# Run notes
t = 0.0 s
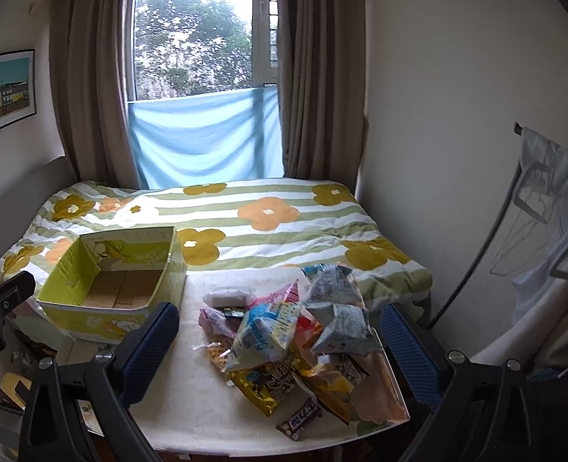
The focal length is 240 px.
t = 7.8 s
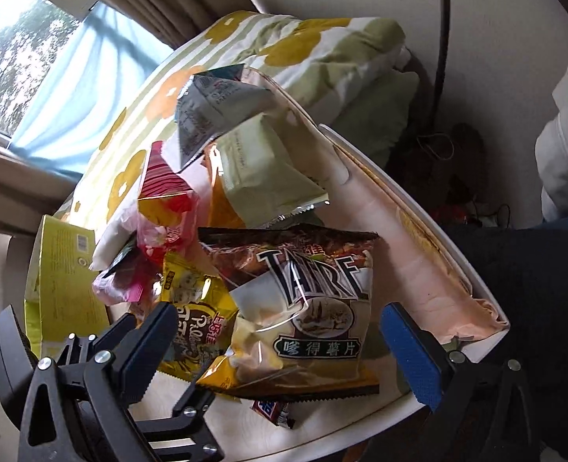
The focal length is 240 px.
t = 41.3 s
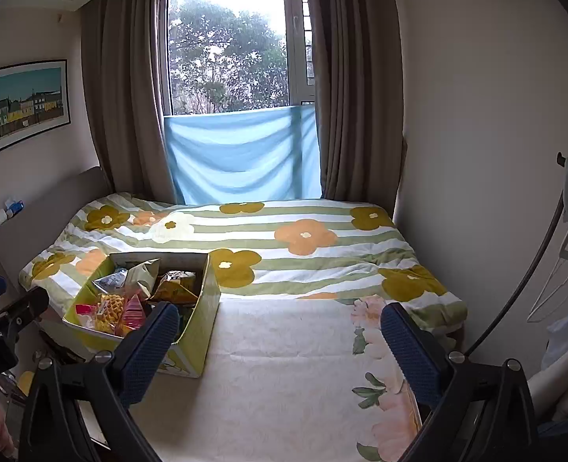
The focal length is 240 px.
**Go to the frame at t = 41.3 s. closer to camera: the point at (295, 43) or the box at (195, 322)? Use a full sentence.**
From the camera's viewpoint, the closer of the point at (295, 43) and the box at (195, 322) is the box at (195, 322).

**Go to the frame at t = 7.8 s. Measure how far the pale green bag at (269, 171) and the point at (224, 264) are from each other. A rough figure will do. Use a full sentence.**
The 3D distance between the pale green bag at (269, 171) and the point at (224, 264) comes to 7 centimeters.

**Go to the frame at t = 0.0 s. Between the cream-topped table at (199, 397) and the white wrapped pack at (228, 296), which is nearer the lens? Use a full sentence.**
Comparing the white wrapped pack at (228, 296) and the cream-topped table at (199, 397), the smaller distance from the camera belongs to the cream-topped table.

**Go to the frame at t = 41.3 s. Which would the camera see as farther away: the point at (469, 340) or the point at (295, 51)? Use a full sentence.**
Given the point at (469, 340) and the point at (295, 51), the farther one from the lens is the point at (295, 51).

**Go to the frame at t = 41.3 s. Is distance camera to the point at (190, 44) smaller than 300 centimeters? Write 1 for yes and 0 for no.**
1

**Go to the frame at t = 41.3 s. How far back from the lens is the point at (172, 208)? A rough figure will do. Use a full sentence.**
In camera coordinates, the point at (172, 208) has a depth of 141 centimeters.

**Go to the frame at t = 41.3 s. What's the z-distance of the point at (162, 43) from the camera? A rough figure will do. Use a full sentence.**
The depth of the point at (162, 43) is 120 centimeters.

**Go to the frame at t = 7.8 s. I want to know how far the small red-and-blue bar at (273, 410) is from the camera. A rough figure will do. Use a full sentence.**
The z-distance from the camera to the small red-and-blue bar at (273, 410) is 14 centimeters.

